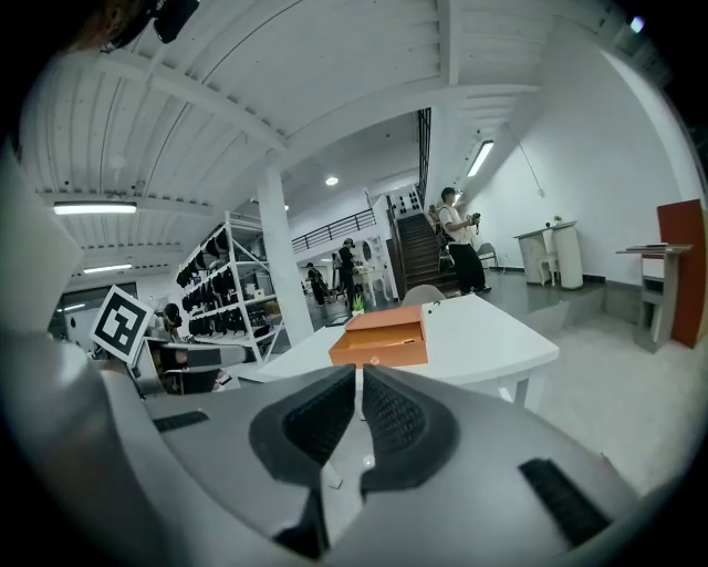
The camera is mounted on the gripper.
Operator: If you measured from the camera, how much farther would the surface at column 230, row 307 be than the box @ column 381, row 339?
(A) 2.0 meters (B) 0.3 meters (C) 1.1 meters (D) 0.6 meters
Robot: (C) 1.1 meters
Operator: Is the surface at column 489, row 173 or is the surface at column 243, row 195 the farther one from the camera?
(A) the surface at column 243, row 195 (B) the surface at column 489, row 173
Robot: (B) the surface at column 489, row 173
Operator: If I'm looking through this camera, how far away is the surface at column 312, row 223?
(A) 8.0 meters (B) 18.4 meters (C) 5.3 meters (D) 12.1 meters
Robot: (A) 8.0 meters
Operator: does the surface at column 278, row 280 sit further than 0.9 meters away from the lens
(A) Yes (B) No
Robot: (A) Yes
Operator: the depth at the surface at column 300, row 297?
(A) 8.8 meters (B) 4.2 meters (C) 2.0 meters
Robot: (C) 2.0 meters
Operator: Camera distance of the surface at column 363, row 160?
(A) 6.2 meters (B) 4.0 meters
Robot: (A) 6.2 meters
